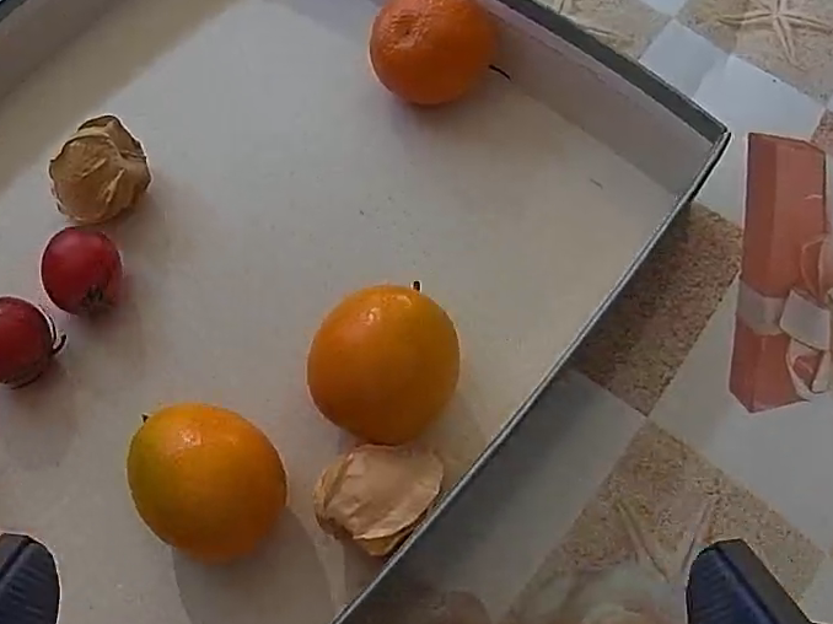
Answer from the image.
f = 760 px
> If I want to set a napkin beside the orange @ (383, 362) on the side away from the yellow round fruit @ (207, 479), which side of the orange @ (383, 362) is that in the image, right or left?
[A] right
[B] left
A
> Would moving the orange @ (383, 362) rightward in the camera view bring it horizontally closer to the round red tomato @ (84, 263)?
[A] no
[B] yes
A
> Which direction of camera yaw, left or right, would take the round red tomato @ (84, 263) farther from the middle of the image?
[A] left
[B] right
B
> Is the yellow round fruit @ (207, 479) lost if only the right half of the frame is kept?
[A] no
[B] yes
B
